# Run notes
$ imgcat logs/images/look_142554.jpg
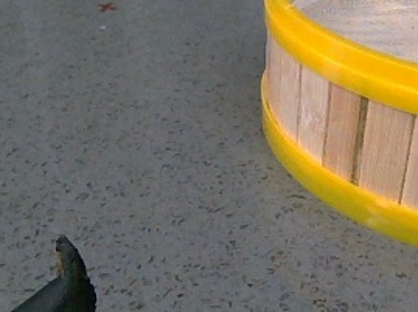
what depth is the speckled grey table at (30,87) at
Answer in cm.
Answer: 33.4 centimeters.
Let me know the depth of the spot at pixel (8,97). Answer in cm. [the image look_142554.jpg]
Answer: 32.5 centimeters.
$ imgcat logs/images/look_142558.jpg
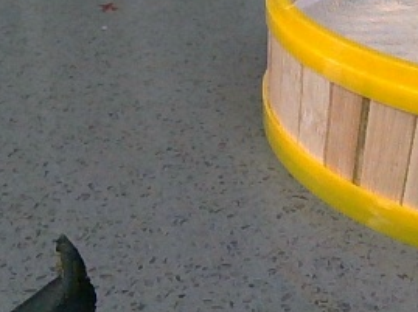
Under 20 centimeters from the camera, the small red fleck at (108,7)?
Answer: No.
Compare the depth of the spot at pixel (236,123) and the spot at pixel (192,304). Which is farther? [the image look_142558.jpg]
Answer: The spot at pixel (236,123).
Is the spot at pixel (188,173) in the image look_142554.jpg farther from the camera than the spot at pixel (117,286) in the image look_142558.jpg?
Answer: Yes.
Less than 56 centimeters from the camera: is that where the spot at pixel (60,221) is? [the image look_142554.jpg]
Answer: Yes.
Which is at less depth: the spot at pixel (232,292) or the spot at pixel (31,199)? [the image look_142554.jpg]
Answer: The spot at pixel (232,292).
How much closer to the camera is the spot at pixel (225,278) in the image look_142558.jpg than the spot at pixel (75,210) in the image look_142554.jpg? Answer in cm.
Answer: 3.6 centimeters.
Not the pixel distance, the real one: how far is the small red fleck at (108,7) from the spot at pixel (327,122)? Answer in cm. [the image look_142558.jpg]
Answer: 26.2 centimeters.
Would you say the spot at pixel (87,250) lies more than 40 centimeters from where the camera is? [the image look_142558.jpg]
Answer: No.
